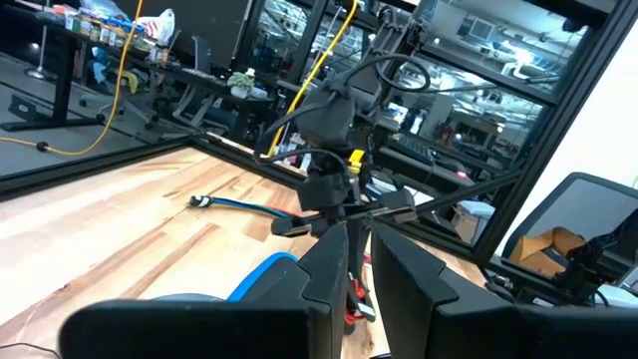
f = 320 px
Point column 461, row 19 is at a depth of 11.5 feet.
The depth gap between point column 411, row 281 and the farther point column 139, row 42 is 6.4 feet.
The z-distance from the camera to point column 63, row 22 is 6.5 feet.
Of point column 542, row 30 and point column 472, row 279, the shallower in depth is point column 472, row 279.
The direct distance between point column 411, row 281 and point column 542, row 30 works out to 14.4 feet.
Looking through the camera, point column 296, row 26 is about 11.8 feet away.
